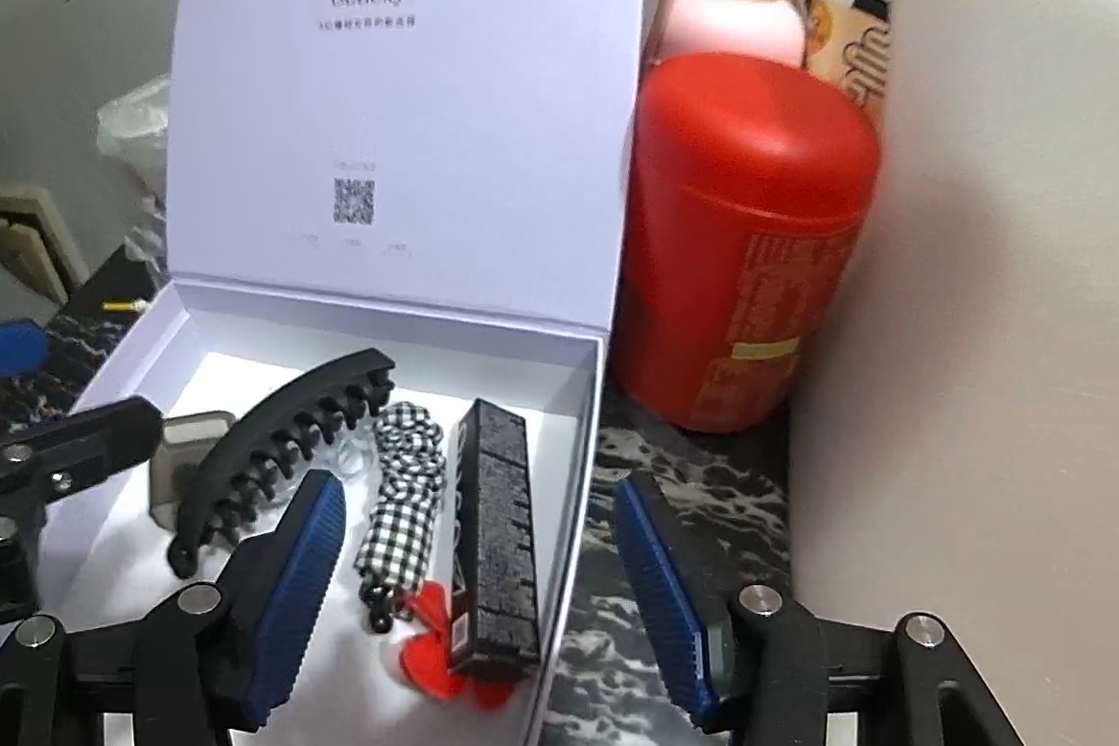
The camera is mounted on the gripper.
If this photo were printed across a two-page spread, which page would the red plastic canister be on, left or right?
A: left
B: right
B: right
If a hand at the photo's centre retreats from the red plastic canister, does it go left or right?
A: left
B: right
A: left
